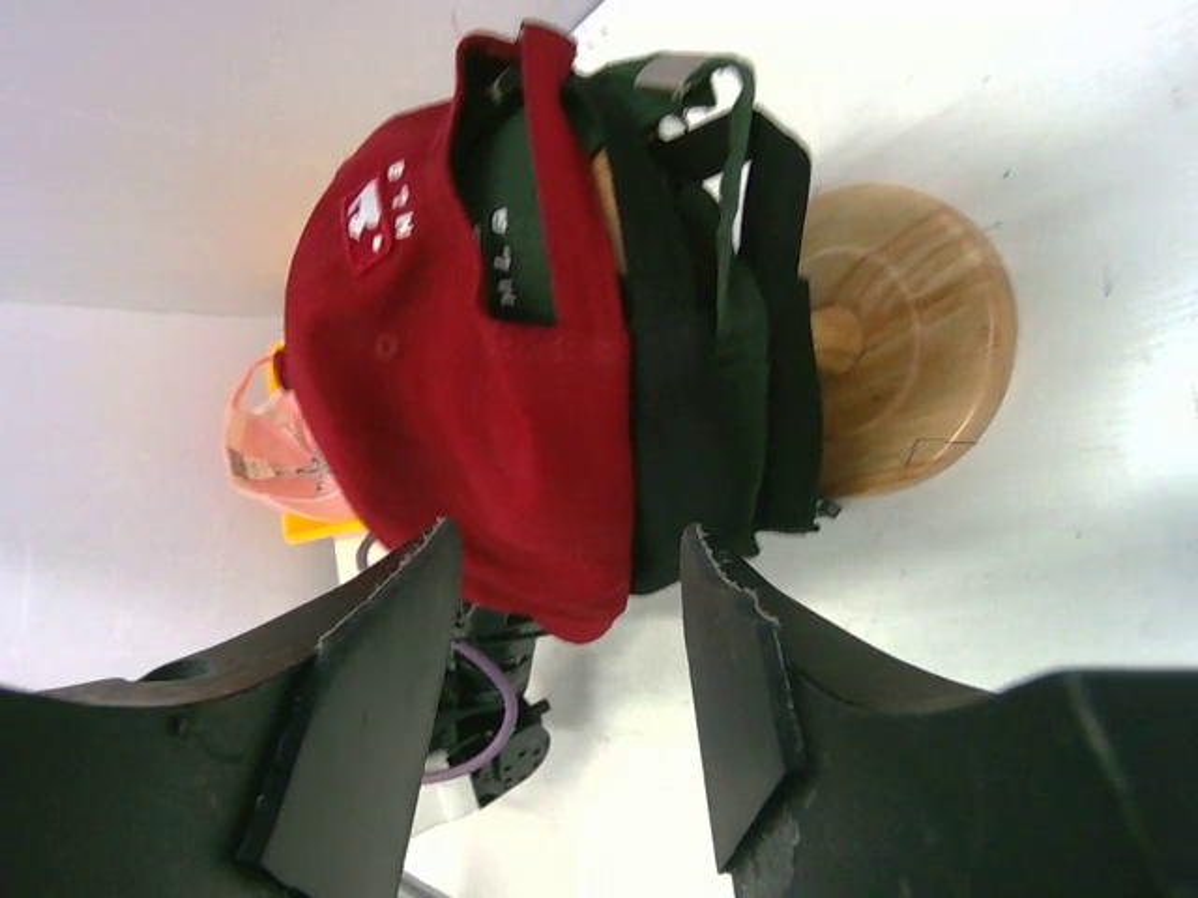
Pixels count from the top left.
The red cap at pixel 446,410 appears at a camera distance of 22.0 centimetres.
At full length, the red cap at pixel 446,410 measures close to 16.2 centimetres.
